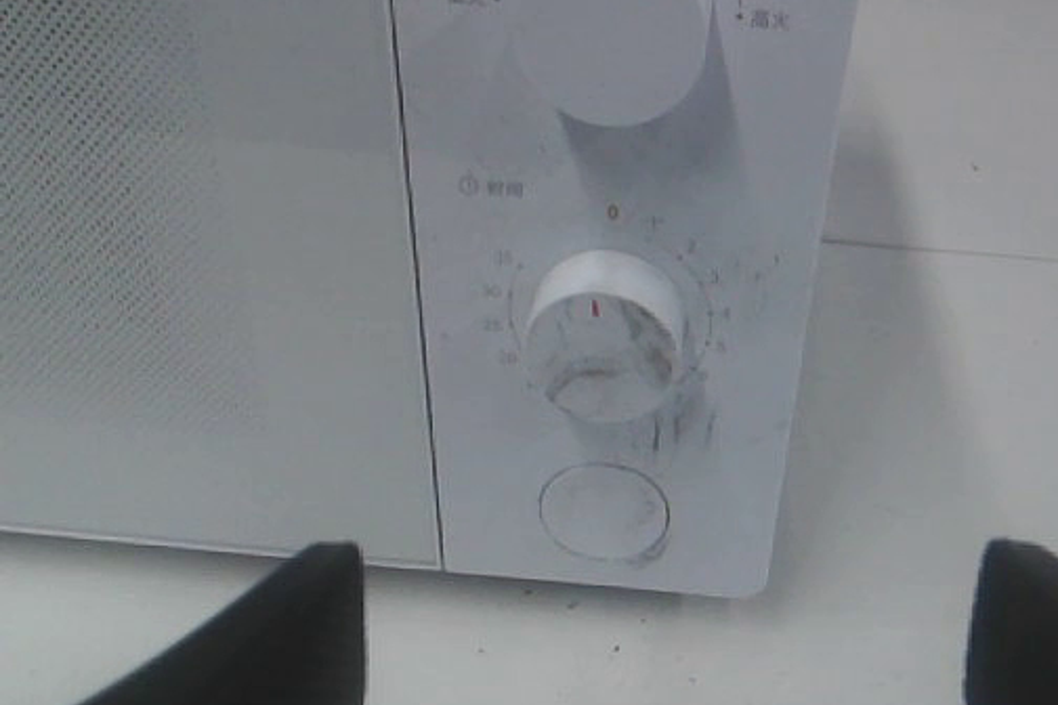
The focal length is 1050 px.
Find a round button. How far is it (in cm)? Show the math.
Position in the image: (603, 510)
Edge pixels: (540, 513), (668, 513)
Apparent span = 668 - 540 = 128 px
Physical span ≈ 3.5 cm
Distance = focal length · physical span / apparent span = 1050 · 3.5 / 128 = 28.7 cm
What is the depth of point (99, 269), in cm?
25.6
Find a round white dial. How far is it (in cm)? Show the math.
Position in the image: (614, 17)
Edge pixels: (520, 2), (708, 31)
Apparent span = √((708 - 520)² + (31 - 2)²) = 190 px
Physical span ≈ 3.5 cm
Distance = focal length · physical span / apparent span = 1050 · 3.5 / 190 = 19.3 cm
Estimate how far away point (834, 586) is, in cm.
33.2
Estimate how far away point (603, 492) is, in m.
0.282
